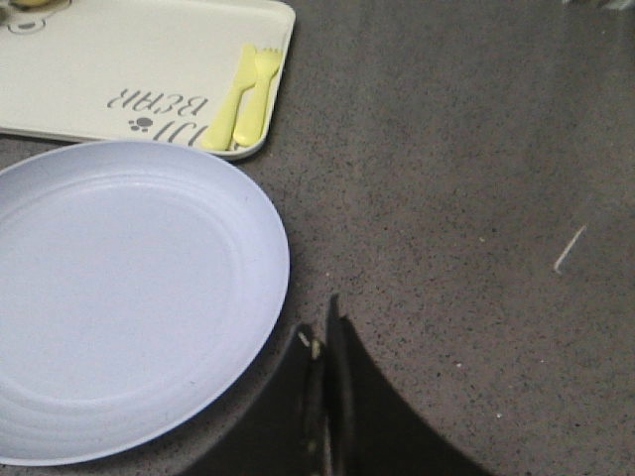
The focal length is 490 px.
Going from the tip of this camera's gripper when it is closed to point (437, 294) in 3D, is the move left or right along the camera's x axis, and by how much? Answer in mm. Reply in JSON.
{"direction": "right", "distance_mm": 80}

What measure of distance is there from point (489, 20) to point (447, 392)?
1.559 feet

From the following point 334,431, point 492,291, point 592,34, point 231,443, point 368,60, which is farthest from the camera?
point 592,34

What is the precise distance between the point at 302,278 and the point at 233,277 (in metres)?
0.046

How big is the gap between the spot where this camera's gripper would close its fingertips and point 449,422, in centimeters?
19.4

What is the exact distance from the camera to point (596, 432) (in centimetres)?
28.0

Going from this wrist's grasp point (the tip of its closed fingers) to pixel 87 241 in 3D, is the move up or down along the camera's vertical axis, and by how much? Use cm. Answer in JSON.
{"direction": "up", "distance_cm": 2.2}

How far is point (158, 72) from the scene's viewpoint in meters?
0.465

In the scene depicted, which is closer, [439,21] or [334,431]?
[334,431]

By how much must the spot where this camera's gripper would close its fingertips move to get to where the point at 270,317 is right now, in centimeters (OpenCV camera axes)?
(-2.8, 2.0, 16.4)

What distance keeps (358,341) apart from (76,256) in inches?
11.02

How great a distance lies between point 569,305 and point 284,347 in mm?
195

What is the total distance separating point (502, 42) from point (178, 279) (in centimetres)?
45.4

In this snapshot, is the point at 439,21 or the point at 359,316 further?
the point at 439,21

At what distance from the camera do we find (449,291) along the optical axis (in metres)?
0.335

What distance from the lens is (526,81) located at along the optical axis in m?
0.508

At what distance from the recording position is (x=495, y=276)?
34.6 centimetres

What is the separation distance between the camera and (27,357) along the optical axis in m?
0.283

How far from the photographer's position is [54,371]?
279 millimetres

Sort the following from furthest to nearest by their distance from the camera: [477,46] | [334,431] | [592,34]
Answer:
[592,34]
[477,46]
[334,431]

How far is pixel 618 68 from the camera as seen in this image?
540 millimetres

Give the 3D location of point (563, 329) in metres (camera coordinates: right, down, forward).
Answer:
(0.162, 0.067, 0.322)

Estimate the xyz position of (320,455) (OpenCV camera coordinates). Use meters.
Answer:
(0.001, 0.038, 0.081)

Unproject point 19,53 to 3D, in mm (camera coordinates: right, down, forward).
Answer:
(-280, -165, 467)

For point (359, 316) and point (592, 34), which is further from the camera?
point (592, 34)

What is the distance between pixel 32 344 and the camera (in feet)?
0.943

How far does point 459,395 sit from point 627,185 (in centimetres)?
25.7
